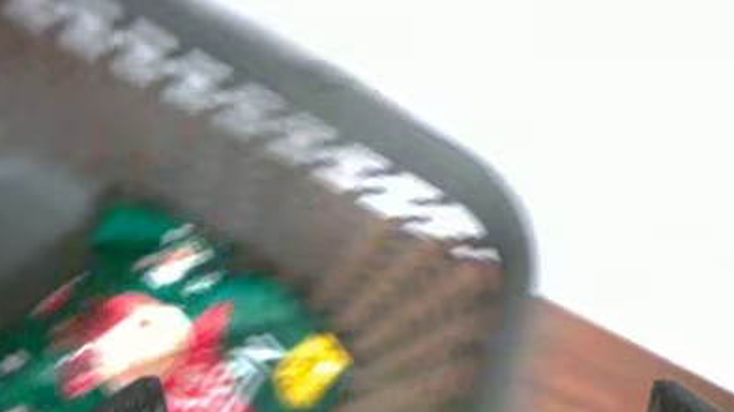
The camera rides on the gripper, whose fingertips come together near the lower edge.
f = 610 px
**Is the gripper going to be short of the snack bag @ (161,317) even after moving 0.2 m in the direction it points?**
yes

**Would lining up on the snack bag mean heading right?**
no

